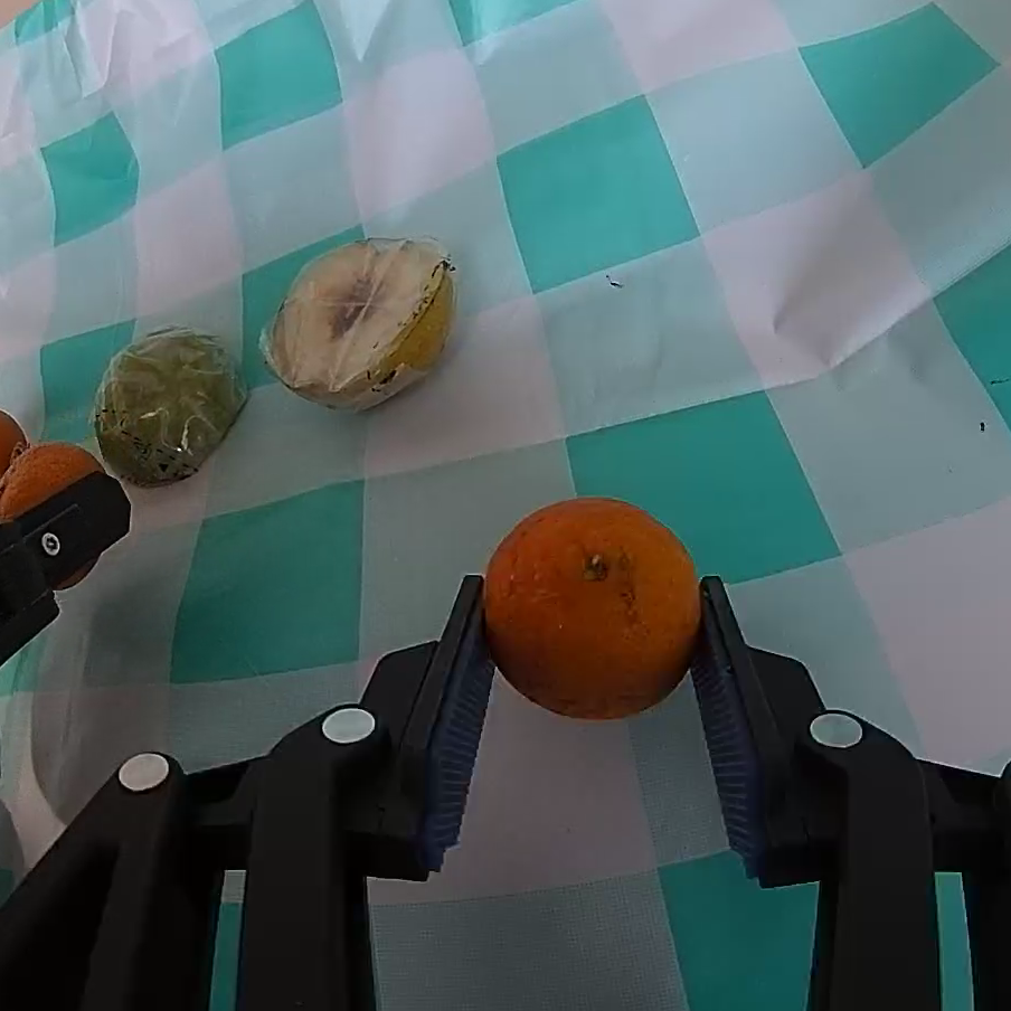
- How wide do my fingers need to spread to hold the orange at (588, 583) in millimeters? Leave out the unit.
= 34
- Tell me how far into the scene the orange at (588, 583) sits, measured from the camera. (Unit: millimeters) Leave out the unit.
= 99
